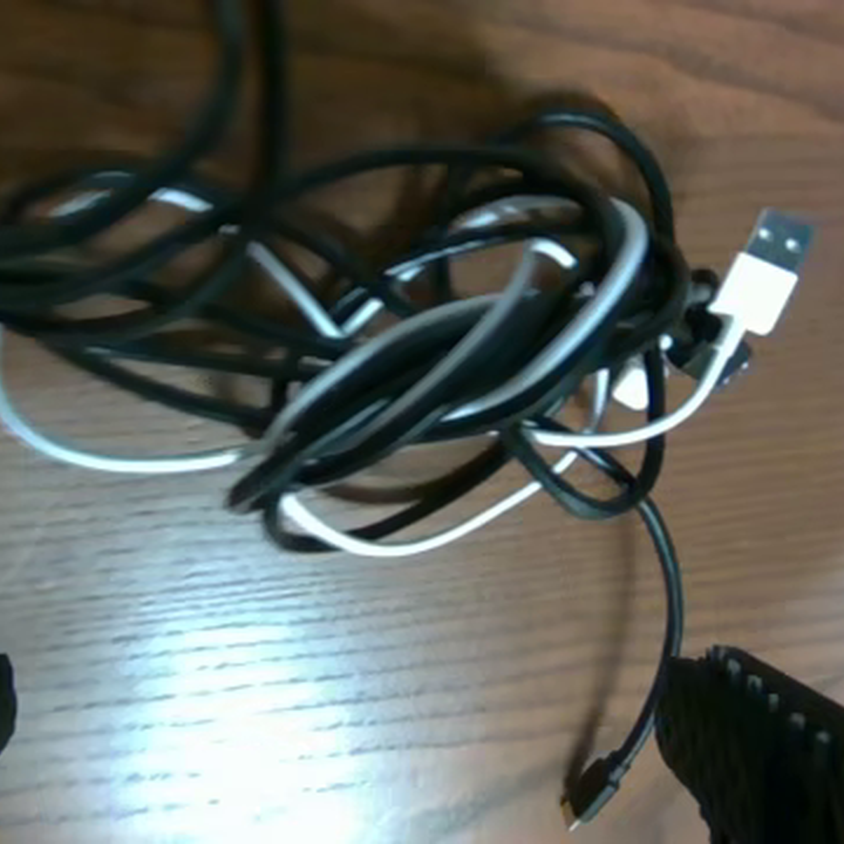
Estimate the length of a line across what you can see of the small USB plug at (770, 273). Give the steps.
Physical size ~ 1.4 cm
Edges: (737, 256), (794, 285)
Apparent size = sqrt((794 - 737)**2 + (285 - 256)**2) = 64 px
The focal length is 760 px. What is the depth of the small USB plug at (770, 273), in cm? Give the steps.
Depth = focal length * physical size / apparent size = 760 * 1.4 / 64 = 16.6 cm
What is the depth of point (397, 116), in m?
0.19
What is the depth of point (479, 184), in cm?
19.6
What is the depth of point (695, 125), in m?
0.21
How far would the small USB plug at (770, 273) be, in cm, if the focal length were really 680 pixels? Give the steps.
Depth = focal length * physical size / apparent size = 680 * 1.4 / 64 = 14.9 cm
